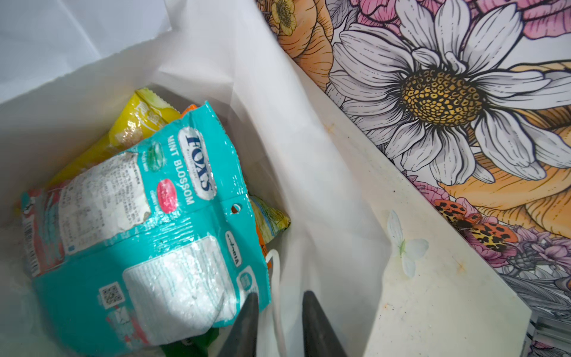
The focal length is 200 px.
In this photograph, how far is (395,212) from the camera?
39.6 centimetres

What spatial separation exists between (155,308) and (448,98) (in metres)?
0.40

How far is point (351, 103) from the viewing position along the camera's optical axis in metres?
0.39

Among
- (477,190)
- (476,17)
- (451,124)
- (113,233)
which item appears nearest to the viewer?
(113,233)

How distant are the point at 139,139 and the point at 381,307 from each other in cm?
42.0

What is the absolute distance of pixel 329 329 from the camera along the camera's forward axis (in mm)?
70

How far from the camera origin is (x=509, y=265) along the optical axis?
0.41m

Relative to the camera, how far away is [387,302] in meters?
0.36

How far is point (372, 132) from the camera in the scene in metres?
0.40

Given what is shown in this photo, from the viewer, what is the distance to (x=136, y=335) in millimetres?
145

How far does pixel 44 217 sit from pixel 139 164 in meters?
0.08

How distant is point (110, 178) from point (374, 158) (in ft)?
1.35

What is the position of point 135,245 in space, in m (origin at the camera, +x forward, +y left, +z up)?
(0.140, 0.102, -0.038)

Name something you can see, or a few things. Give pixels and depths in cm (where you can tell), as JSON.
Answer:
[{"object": "yellow packet", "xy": [136, 123], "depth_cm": 16.5}, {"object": "cord", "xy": [271, 256]}]

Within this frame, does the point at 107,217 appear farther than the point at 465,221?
No

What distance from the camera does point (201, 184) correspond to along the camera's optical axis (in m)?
0.14

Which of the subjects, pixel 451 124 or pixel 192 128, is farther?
pixel 451 124

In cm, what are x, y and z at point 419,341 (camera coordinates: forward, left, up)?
(35.8, -25.0, -26.0)
